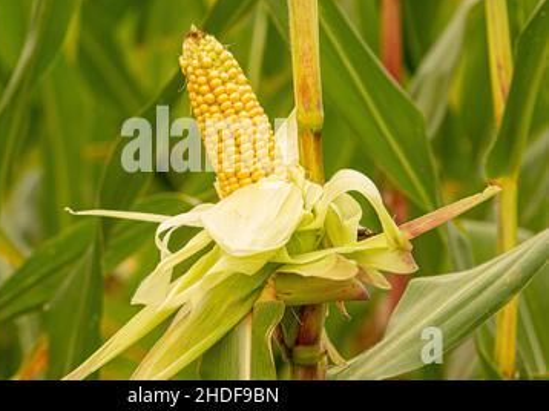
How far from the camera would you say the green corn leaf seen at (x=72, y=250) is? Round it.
~6 feet
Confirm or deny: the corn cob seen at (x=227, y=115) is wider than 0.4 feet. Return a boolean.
false
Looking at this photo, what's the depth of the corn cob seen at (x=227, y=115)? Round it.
~4 feet
